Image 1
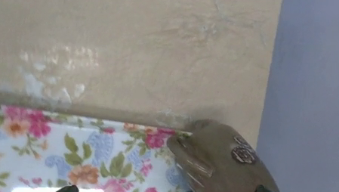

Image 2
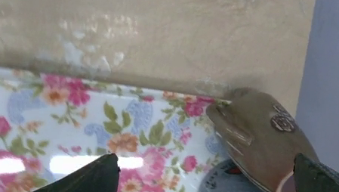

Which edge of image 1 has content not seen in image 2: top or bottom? top
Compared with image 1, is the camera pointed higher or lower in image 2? lower
